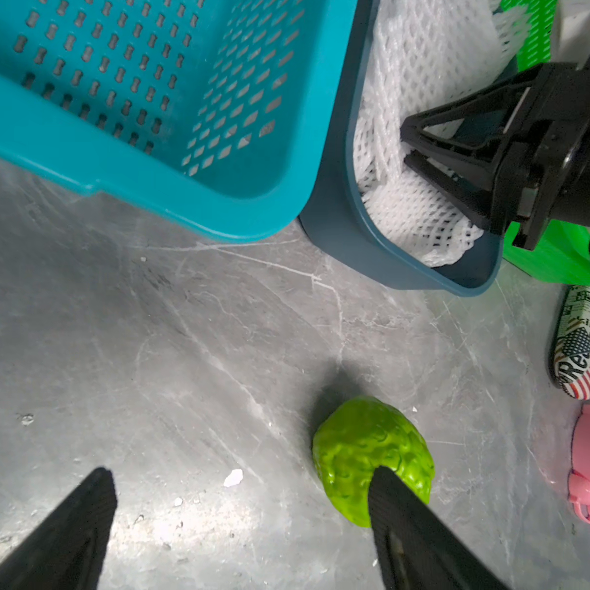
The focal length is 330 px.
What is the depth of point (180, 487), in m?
0.190
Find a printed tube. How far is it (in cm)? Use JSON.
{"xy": [581, 342], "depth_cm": 40.1}
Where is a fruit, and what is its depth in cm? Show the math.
Pixel: (364, 449)
Edges: (320, 479), (423, 437)
Span in the image = √((423 − 320)² + (479 − 437)²) = 111 px
Actual span ≈ 6.8 cm
Depth = focal length × actual span ÷ span in the image = 330 × 6.8 ÷ 111 = 20.2 cm
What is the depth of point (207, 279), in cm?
20.7
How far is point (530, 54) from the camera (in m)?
0.280
